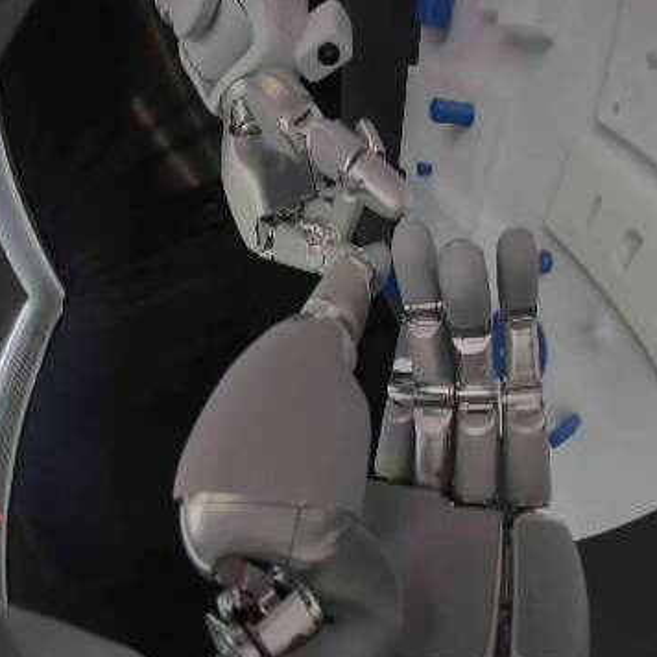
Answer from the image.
Tell me the distance between the spot at pixel (192, 224) and the spot at pixel (222, 316). Measure in inches. Reply in plain English.
Best guess: 23.4 in.
Now determine: the spot at pixel (561, 250) or the spot at pixel (192, 224), which is farther from the camera? Reply in plain English.
The spot at pixel (192, 224) is the farther one.
depth of the spot at pixel (167, 477)
Measure in inches. Reply in plain English.
Somewhere near 21.9 in.
Camera-to-spot at pixel (560, 368) range in inches? Reply in plain English.
Somewhere near 5.3 in.
Camera-to-spot at pixel (222, 316) range in inches? Reply in plain English.
About 32.9 in.
Assess if the spot at pixel (179, 375) is at a larger distance from the camera than the spot at pixel (194, 285). (Y/N)
N
